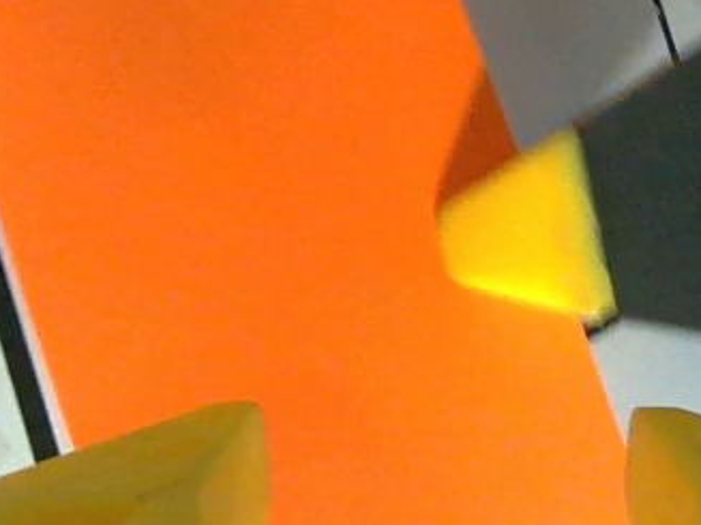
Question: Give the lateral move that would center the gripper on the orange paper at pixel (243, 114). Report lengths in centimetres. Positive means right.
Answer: -3.9

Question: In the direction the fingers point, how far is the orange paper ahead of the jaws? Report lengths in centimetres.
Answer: 8.4

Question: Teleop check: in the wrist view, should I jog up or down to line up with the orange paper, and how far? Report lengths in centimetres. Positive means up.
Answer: +0.2

